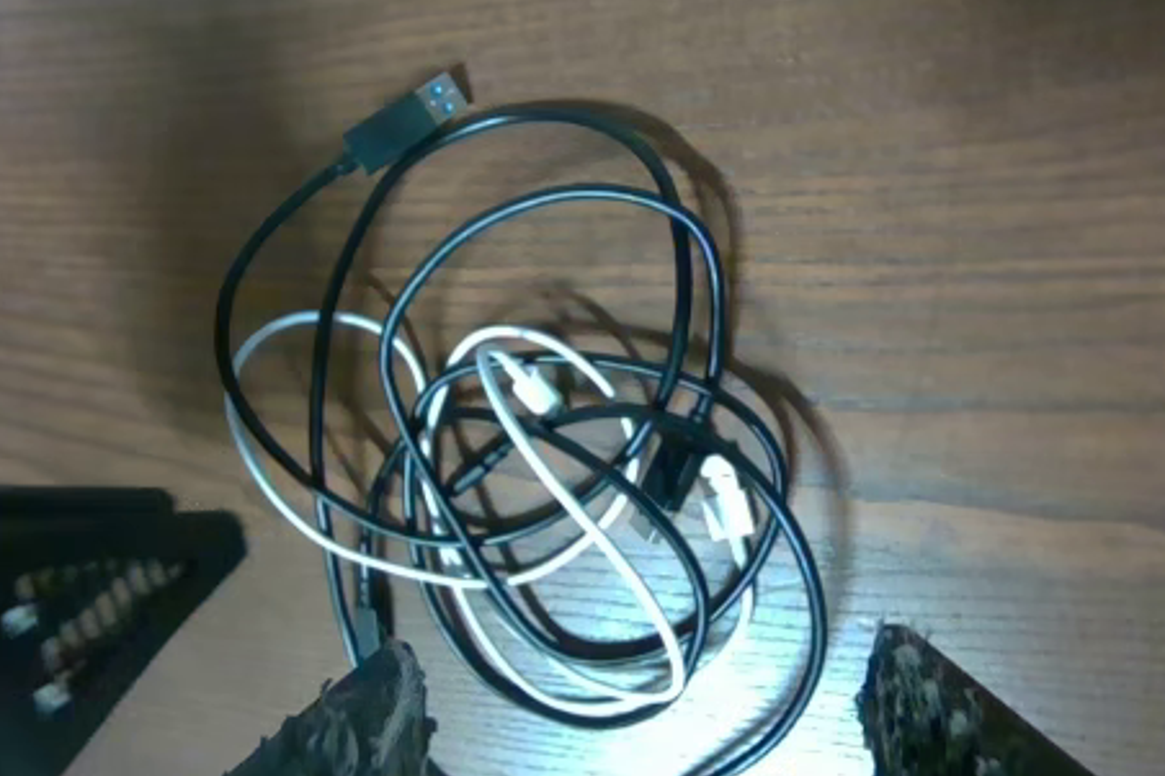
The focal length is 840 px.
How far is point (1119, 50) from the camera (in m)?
0.21
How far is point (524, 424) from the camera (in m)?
0.27
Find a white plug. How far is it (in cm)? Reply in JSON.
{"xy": [725, 509], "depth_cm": 25.4}
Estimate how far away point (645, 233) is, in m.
0.26
